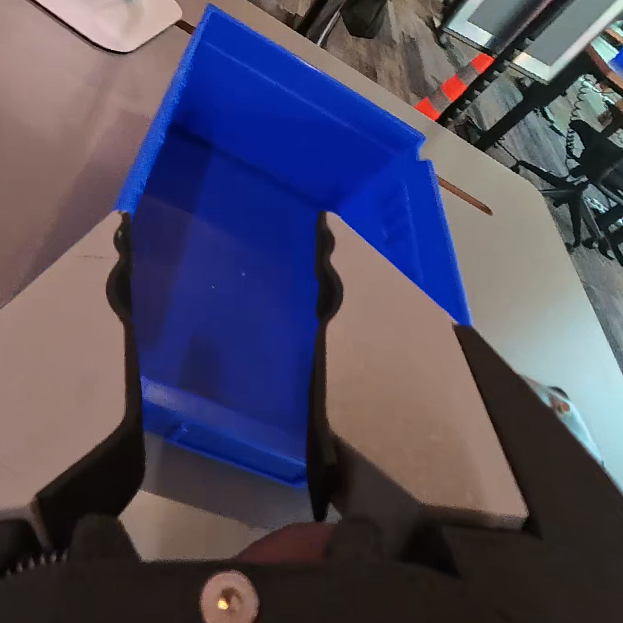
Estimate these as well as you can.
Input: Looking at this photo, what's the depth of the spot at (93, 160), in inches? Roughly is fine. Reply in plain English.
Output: In this image, the depth of the spot at (93, 160) is roughly 13 inches.
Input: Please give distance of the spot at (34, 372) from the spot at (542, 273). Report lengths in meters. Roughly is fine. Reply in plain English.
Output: As the crow flies, the spot at (34, 372) to the spot at (542, 273) is 0.70 meters.
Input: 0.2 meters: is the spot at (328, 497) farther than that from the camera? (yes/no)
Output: No.
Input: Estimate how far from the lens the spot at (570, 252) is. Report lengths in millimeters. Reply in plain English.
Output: The estimated depth of the spot at (570, 252) from the camera is 3093 millimeters.
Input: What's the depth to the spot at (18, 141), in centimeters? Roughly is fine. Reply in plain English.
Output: The depth of the spot at (18, 141) is 30 centimeters.
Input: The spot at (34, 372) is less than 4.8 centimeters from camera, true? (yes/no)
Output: No.
